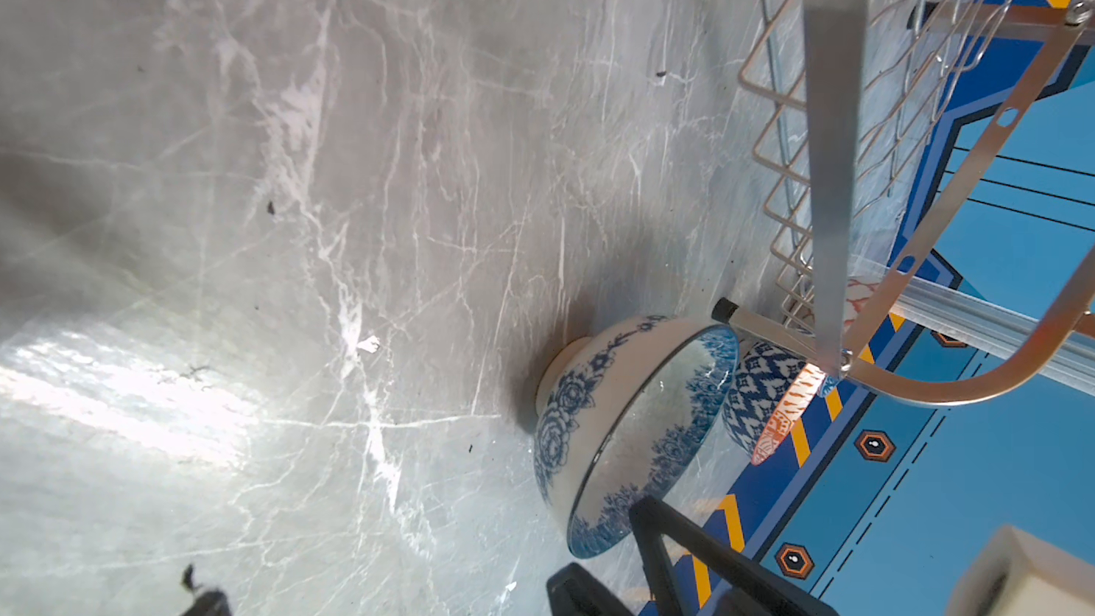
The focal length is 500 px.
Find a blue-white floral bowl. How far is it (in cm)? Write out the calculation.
Position in the image: (633, 390)
Opposite edges: (558, 521), (675, 319)
Size in the image = √((675 − 558)² + (521 − 319)²) = 233 px
Real size ≈ 9.5 cm
Depth = focal length × real size ÷ size in the image = 500 × 9.5 ÷ 233 = 20.4 cm
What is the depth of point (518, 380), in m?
0.233
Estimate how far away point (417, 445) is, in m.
0.207
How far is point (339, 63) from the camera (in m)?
0.120
